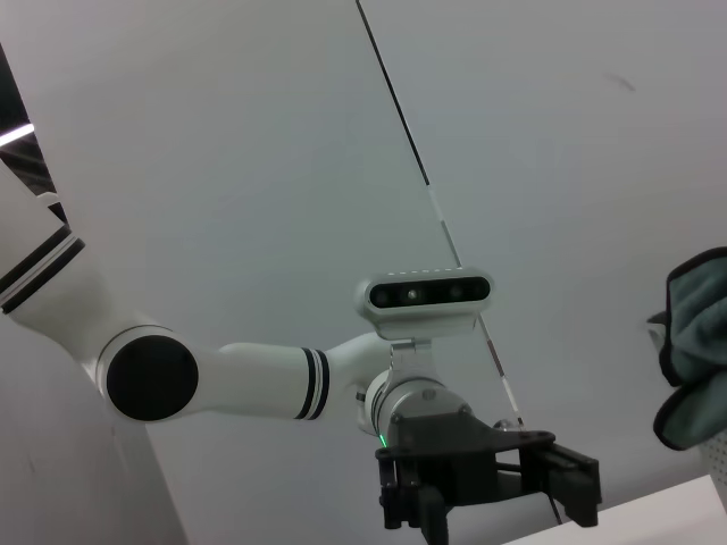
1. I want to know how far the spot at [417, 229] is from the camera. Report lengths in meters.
Approximately 0.745 m.
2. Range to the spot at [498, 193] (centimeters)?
Approximately 73.8 cm.
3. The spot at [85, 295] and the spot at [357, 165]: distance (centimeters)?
Approximately 38.6 cm.
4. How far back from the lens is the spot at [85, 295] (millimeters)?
Approximately 424 mm.
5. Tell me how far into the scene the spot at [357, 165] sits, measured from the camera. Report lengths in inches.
Approximately 29.5 in.
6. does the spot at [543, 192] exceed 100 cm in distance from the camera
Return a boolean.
False
